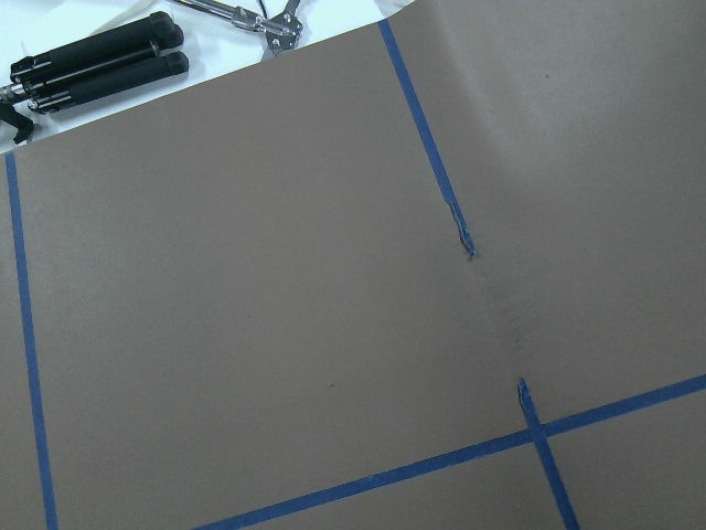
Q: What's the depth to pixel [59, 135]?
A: 526 millimetres.
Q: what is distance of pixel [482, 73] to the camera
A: 478 millimetres.
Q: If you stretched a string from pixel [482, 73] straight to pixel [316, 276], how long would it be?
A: 244 millimetres.
